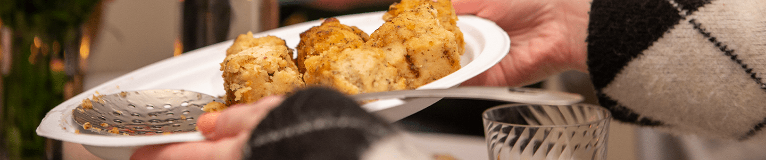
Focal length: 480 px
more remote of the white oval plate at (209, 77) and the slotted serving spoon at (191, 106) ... The white oval plate
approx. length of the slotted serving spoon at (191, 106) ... 13 inches
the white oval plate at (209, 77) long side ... 14 inches
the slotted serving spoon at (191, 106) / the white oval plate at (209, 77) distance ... 3 inches
